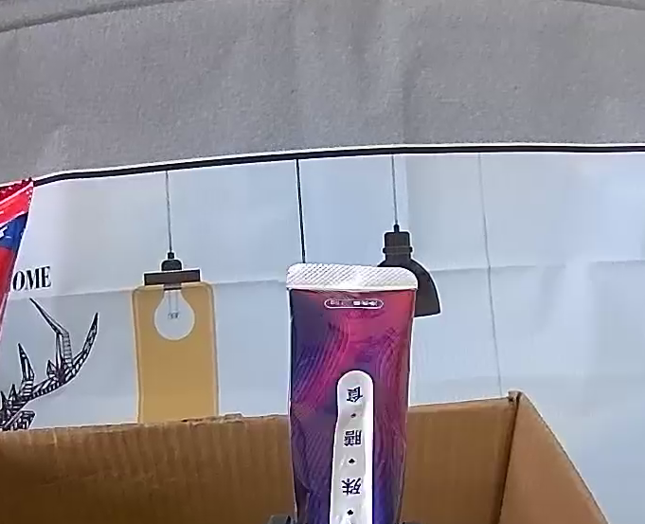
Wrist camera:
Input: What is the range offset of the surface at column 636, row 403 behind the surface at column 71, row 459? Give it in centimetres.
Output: 17.9 cm
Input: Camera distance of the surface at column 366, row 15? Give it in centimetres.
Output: 52.1 cm
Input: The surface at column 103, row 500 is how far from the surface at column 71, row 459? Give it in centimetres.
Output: 2.9 cm
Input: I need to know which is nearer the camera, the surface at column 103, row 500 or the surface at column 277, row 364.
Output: the surface at column 103, row 500
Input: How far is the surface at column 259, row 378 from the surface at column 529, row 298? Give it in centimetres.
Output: 21.2 cm
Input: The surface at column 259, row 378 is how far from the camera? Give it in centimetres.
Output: 51.6 cm
